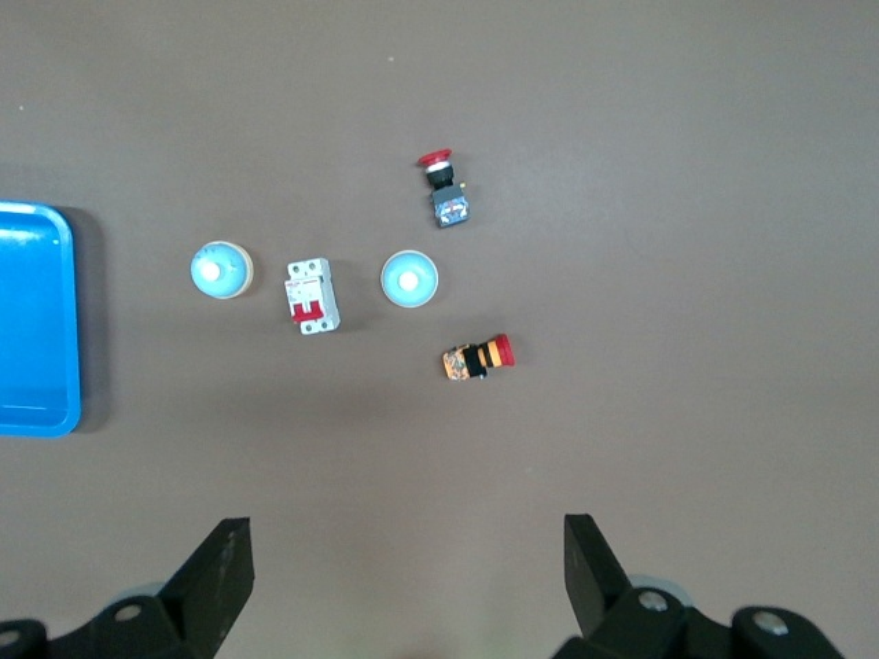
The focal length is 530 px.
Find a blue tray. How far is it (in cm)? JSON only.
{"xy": [41, 405], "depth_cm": 62.7}
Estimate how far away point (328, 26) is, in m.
0.562
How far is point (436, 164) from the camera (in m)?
0.561
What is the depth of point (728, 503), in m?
0.655
